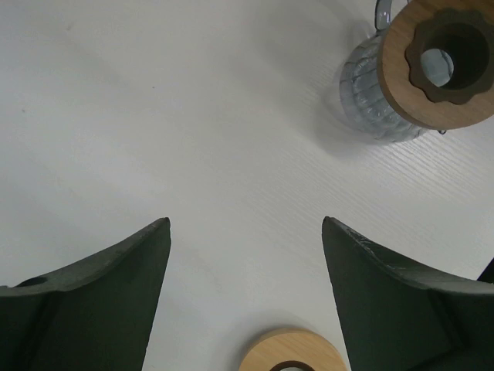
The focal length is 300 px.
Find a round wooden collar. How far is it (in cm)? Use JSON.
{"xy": [285, 348], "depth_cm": 30.9}
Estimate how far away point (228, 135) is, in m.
0.325
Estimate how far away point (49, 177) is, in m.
0.335
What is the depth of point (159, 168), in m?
0.330
